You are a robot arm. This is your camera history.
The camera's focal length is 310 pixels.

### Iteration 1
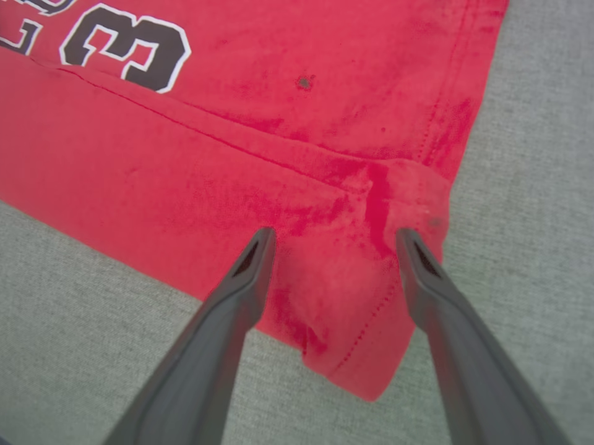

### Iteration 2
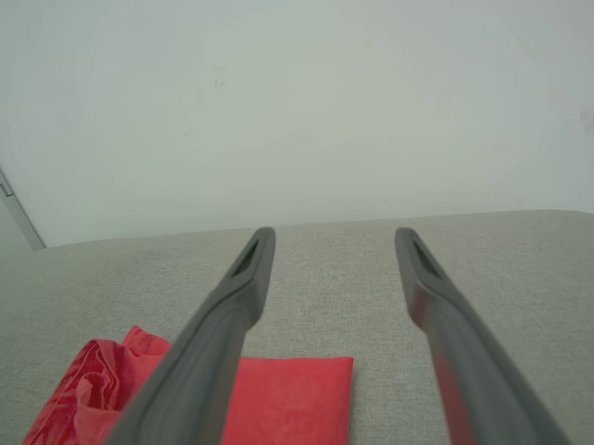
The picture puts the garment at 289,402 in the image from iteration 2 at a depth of 21 cm.
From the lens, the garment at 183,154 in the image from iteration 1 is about 15 cm away.
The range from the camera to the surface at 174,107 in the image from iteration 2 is 68 cm.
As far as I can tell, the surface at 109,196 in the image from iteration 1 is 16 cm from the camera.
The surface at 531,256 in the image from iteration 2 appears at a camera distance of 33 cm.
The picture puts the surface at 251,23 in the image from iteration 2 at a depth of 57 cm.
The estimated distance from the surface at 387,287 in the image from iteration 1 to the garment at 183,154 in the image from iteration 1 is 11 cm.
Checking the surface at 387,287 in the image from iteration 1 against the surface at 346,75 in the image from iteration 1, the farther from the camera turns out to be the surface at 346,75 in the image from iteration 1.
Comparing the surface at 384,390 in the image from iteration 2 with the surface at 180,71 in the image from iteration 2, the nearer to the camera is the surface at 384,390 in the image from iteration 2.
